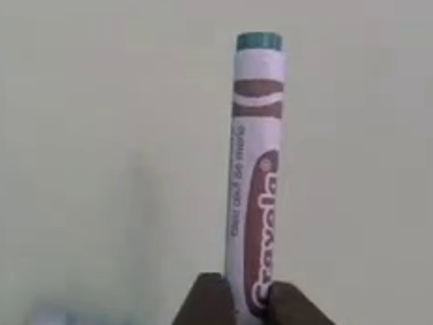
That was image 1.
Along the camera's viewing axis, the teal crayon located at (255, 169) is 102 mm out.
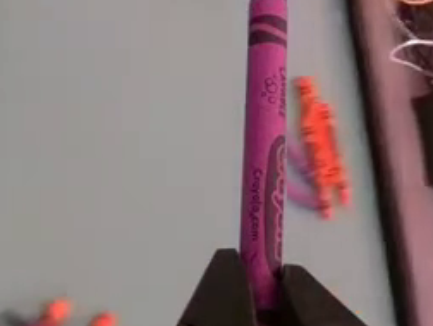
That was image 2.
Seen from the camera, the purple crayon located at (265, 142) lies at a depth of 101 mm.
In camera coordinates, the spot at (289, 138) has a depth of 435 mm.
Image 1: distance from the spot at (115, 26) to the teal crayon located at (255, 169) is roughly 70 mm
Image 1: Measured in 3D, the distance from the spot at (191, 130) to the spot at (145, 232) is 29 mm.
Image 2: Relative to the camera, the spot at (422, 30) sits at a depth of 2681 mm.
